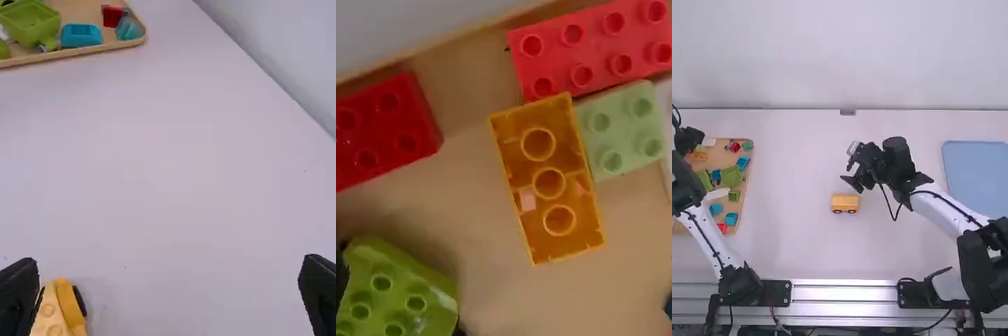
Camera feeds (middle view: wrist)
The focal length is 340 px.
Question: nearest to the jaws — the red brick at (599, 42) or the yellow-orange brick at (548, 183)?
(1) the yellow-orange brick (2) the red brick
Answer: (1)

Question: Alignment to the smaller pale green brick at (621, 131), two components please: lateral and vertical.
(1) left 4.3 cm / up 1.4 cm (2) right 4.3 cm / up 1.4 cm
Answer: (2)

